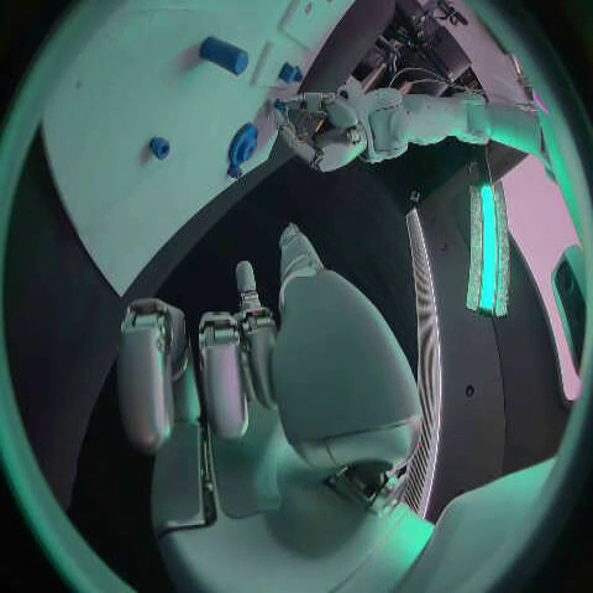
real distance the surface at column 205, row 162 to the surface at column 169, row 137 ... 80 millimeters
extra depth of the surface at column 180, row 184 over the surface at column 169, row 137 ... 59 millimeters
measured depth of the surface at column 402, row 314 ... 1634 millimeters
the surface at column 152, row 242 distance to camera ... 162 millimeters
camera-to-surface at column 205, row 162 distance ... 173 millimeters
